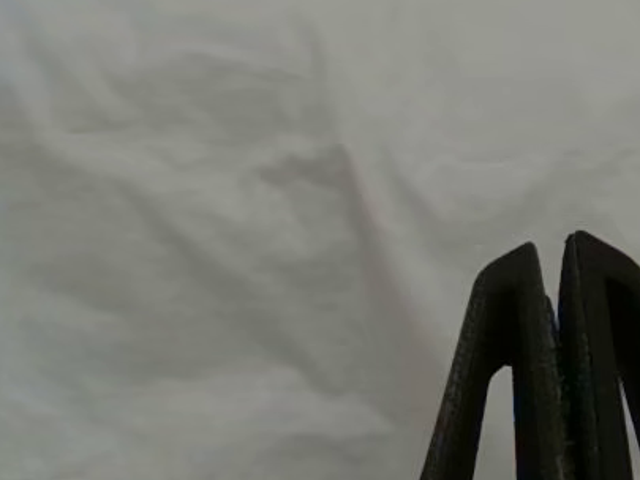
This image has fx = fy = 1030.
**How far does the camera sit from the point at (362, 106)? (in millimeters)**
424mm

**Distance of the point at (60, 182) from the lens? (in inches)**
18.0in

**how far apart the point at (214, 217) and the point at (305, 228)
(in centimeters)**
4.0cm

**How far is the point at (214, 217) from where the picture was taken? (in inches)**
17.4in

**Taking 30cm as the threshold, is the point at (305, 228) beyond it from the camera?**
Yes

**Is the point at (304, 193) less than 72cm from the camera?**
Yes

